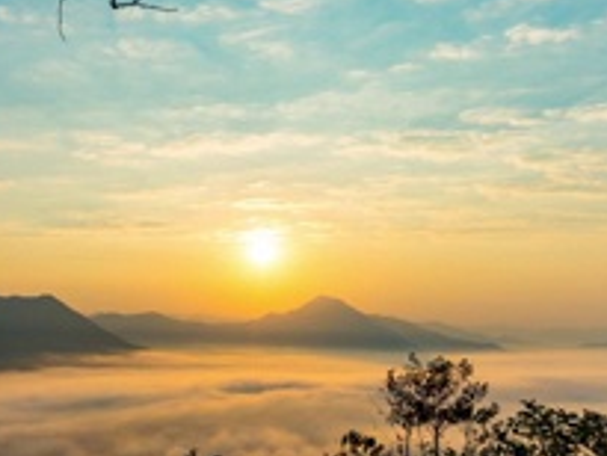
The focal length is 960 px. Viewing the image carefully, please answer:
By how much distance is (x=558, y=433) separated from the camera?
1722cm

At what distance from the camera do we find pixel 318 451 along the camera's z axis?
46.1 ft

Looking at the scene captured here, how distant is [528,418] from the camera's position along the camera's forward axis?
57.1ft

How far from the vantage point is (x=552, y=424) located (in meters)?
17.4

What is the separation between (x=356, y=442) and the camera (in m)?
14.7

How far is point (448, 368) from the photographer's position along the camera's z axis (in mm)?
16554

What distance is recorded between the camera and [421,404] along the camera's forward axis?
16098 millimetres
